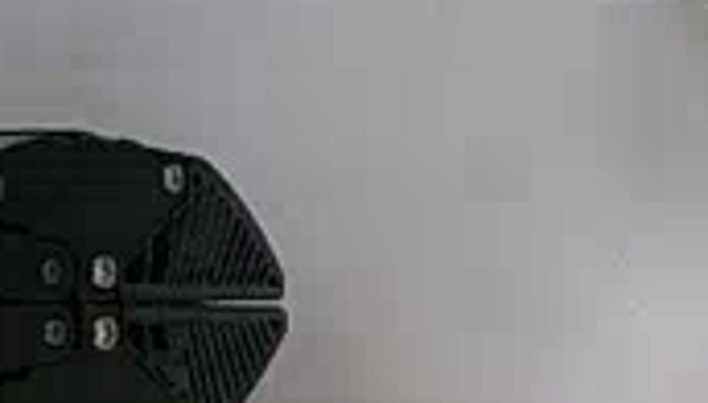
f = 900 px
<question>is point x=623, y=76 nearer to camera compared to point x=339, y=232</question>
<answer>no</answer>
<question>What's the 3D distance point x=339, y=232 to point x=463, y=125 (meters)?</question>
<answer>0.054 m</answer>
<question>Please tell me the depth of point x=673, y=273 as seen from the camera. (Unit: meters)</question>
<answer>0.294 m</answer>
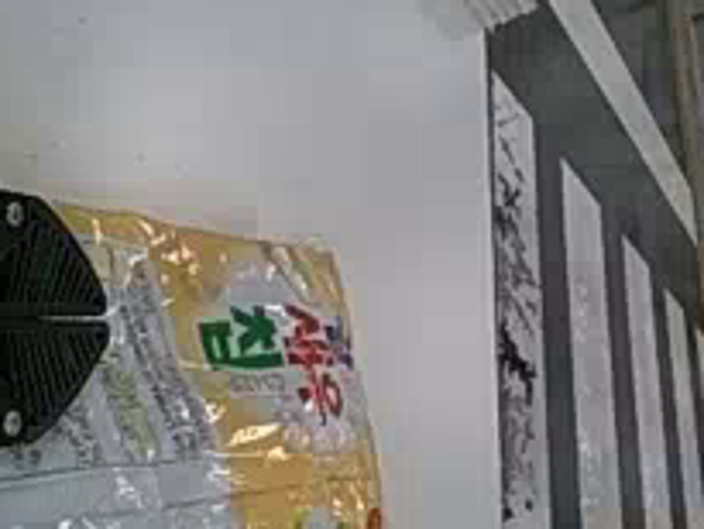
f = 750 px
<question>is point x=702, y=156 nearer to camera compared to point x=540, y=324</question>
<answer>no</answer>
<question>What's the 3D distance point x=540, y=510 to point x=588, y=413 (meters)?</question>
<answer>0.717 m</answer>
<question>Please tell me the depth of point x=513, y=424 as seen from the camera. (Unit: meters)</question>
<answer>2.433 m</answer>
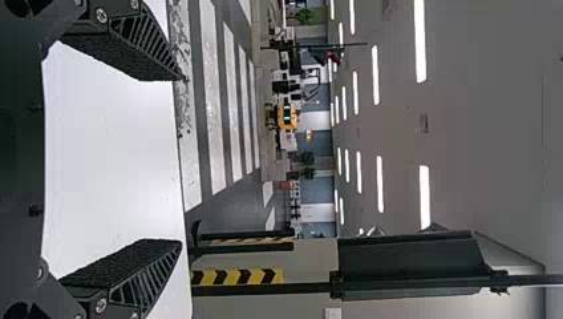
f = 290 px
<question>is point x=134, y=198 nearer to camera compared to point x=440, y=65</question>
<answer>yes</answer>
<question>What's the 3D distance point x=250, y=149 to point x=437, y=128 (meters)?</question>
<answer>3.109 m</answer>
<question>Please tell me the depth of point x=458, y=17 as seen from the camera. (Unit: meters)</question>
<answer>2.976 m</answer>
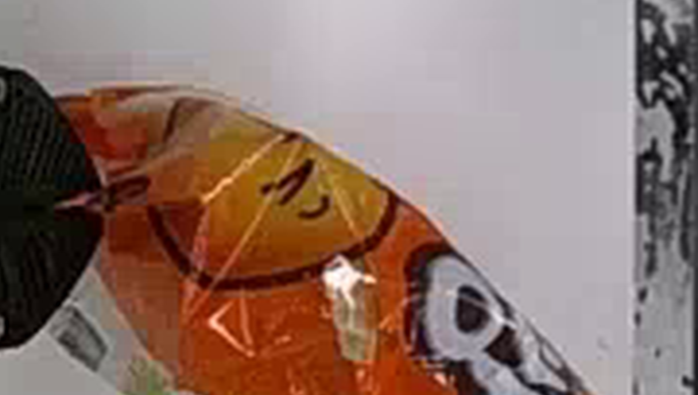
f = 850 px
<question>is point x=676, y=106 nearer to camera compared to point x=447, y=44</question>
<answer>no</answer>
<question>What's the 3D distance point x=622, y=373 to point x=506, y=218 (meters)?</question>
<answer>0.135 m</answer>
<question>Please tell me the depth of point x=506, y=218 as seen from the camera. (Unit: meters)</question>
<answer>0.463 m</answer>
